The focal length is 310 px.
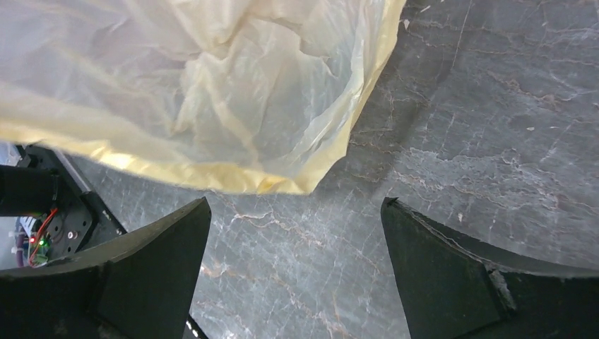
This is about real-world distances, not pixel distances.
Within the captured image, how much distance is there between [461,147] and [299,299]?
0.570 ft

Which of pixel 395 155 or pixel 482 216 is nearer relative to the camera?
pixel 482 216

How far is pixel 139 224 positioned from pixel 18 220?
0.247 meters

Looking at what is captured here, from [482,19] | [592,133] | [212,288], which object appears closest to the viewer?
[592,133]

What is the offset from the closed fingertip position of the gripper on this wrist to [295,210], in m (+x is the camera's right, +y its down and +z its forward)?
(0.000, 0.018, 0.117)

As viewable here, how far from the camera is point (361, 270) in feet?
0.777

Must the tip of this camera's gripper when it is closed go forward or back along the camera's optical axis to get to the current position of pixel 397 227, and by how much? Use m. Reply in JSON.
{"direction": "back", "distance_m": 0.023}

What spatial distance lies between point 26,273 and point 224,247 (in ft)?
0.804

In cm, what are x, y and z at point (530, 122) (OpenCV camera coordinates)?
(15.7, -3.2, 20.4)

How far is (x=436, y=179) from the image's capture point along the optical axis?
223 mm

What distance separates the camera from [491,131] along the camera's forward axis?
0.213m

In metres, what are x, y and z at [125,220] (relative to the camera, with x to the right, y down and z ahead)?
(-0.201, 0.058, 0.353)

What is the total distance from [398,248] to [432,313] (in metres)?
0.034

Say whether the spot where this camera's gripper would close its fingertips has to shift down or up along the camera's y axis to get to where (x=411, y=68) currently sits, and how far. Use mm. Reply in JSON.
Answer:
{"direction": "up", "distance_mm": 97}

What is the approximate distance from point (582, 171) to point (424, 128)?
9.7cm

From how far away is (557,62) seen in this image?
20.2 cm

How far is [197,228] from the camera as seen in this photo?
0.130 m

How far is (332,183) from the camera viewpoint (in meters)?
0.256

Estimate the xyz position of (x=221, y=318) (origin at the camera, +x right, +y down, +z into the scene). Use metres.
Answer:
(-0.071, 0.137, 0.283)

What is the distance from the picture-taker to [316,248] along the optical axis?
0.254 m

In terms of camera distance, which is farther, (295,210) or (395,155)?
(295,210)

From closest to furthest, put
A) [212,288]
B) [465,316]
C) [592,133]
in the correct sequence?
[465,316] → [592,133] → [212,288]

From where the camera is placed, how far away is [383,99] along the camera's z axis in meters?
0.248

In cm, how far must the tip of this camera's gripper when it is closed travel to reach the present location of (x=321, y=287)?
12.7

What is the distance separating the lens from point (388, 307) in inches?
8.85

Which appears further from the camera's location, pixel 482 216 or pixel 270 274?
pixel 270 274

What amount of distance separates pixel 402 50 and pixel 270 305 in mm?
241
